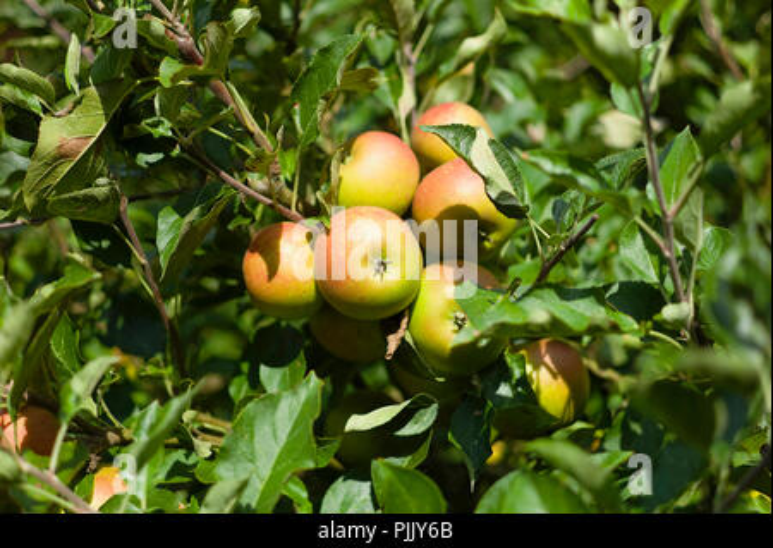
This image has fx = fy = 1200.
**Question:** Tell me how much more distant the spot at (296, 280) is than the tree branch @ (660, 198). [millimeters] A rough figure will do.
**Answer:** 141 mm

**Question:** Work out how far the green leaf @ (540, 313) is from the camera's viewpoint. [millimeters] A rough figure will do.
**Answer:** 635 mm

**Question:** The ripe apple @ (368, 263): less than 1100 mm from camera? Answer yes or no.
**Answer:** yes

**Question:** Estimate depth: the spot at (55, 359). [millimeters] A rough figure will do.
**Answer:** 763 mm

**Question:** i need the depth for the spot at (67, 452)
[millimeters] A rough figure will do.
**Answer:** 695 mm

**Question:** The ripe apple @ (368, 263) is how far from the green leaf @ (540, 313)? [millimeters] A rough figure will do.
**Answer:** 135 mm

